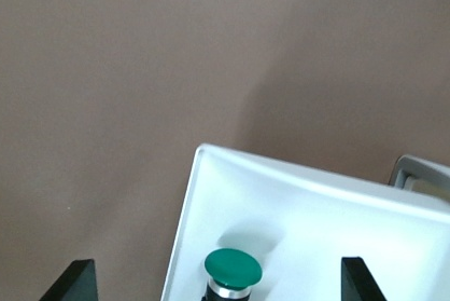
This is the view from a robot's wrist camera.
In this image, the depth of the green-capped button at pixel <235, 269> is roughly 0.268 m.
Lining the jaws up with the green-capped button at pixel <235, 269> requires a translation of 0.005 m right and 0.052 m down.
